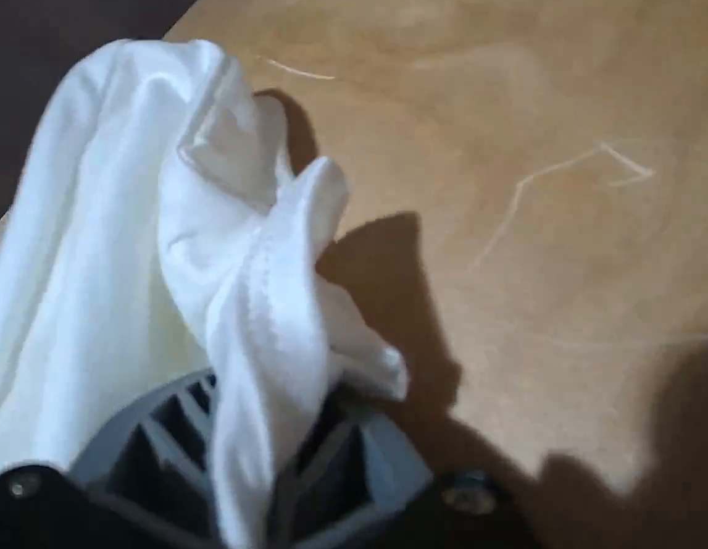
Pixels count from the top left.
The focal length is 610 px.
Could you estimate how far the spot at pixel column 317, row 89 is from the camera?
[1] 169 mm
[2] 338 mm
1

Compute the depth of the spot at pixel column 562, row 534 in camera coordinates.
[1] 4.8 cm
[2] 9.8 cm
2

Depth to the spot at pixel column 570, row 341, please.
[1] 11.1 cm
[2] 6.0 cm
1

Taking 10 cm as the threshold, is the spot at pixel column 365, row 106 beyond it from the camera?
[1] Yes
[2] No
1

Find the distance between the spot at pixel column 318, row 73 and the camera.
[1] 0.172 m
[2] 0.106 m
1

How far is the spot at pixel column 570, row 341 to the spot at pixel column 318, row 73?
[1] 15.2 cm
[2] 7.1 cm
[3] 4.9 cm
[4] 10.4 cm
4

